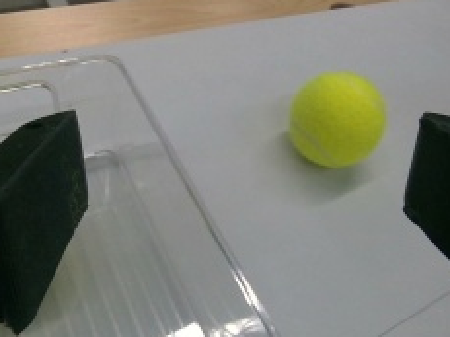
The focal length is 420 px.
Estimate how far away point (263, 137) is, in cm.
32.2
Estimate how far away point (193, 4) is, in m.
0.473
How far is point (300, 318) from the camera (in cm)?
23.2
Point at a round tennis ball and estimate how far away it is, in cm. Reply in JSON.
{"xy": [339, 108], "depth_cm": 26.8}
